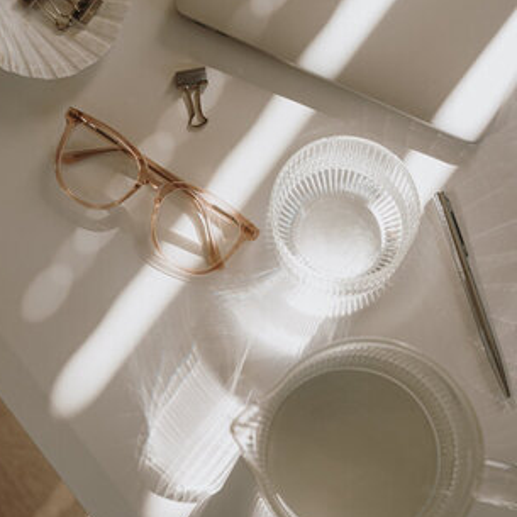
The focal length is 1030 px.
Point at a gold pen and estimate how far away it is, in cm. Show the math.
Pixel: (472, 289)
Endpoints: (439, 192), (509, 397)
Apparent size = sqrt((509 - 439)^2 + (397 - 192)^2) = 217 px
Real size: about 13.5 cm
Depth = focal length * real size / apparent size = 1030 * 13.5 / 217 = 64.1 cm
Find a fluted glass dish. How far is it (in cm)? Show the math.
Pixel: (343, 219)
Endpoints: (338, 314), (348, 136)
Apparent size = sqrt((348 - 338)^2 + (314 - 136)^2) = 178 px
Real size: about 11.3 cm
Depth = focal length * real size / apparent size = 1030 * 11.3 / 178 = 65.4 cm
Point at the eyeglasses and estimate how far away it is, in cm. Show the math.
Pixel: (175, 199)
Endpoints: (61, 136), (233, 253)
Apparent size = sqrt((233 - 61)^2 + (253 - 136)^2) = 208 px
Real size: about 13.3 cm
Depth = focal length * real size / apparent size = 1030 * 13.3 / 208 = 65.9 cm
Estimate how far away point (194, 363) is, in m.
0.652
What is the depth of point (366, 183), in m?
0.657
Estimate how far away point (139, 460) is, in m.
0.648
